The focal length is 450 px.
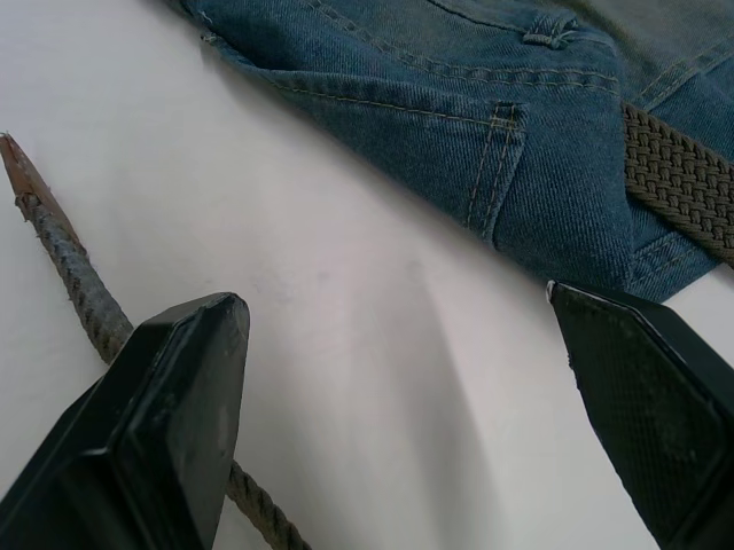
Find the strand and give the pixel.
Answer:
[69,275]

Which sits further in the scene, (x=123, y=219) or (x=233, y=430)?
(x=123, y=219)

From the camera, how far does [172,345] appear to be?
6.6 centimetres

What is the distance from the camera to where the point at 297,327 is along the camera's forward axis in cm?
14.7

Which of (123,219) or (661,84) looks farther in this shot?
(661,84)

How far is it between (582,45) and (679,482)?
0.568ft

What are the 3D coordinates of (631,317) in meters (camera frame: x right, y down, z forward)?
(0.042, 0.008, 0.071)

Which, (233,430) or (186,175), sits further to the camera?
(186,175)

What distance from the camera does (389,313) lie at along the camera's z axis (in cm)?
15.2

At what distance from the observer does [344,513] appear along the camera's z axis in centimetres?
12.3

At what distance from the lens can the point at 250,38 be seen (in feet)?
0.629

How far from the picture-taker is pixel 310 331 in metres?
0.146

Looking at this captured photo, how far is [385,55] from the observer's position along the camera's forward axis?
188mm

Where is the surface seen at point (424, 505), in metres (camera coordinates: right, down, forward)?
(0.017, 0.067, 0.126)

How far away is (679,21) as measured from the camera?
23.9 cm

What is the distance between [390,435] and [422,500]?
0.020 metres

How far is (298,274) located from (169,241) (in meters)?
0.046

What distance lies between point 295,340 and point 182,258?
4.8cm
